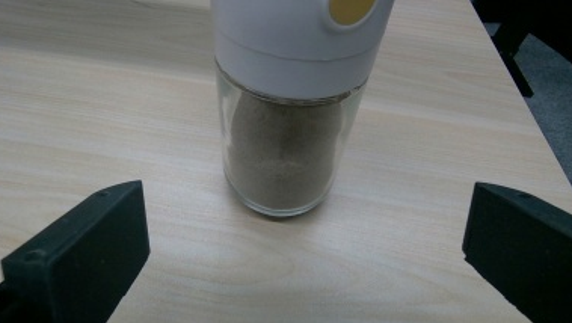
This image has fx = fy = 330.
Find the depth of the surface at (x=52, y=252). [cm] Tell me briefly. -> Estimated at 5.6cm.
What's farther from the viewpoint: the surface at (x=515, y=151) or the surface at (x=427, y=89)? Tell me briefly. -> The surface at (x=427, y=89) is further.
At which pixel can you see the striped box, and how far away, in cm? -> This image doesn't seem to have a striped box in it.
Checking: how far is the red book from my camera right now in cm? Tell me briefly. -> I don't see the red book anywhere in the frame.
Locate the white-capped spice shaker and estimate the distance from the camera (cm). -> (x=295, y=101), 10.8cm
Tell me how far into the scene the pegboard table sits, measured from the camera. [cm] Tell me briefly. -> No pegboard table in view, so I can't say.
